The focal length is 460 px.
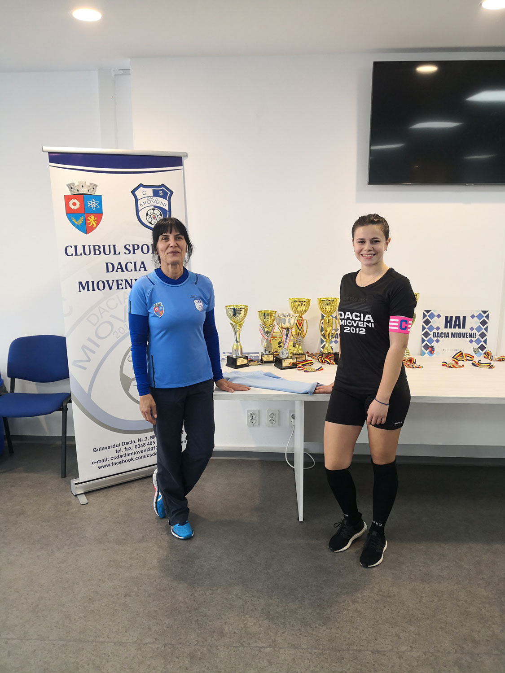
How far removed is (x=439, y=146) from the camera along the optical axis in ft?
9.61

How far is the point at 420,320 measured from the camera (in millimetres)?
3162

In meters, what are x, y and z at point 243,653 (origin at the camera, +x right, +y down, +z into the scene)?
(-0.03, 1.18, 1.71)

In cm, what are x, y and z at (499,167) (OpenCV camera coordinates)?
(157, -108, 293)

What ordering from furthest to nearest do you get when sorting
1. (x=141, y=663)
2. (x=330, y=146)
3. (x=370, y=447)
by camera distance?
(x=330, y=146) → (x=370, y=447) → (x=141, y=663)

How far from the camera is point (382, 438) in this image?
6.71 feet

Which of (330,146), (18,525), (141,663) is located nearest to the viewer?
(141,663)

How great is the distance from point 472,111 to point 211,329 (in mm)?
2158

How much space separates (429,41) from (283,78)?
90 cm

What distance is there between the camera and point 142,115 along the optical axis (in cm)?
307

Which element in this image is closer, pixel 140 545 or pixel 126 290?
pixel 140 545

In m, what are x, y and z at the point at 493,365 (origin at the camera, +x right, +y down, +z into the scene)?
(1.53, 0.18, 2.93)

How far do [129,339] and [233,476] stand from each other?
1154 mm

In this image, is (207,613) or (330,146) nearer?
(207,613)

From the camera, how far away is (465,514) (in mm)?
2641

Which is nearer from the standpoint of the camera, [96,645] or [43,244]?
[96,645]

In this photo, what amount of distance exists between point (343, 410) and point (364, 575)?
2.52 ft

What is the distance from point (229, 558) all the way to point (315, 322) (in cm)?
164

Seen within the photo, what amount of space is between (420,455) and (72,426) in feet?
8.89

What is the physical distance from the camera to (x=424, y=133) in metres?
2.92

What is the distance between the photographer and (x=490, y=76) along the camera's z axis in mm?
2842

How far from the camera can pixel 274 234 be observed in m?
3.17

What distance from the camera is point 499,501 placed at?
2.78m
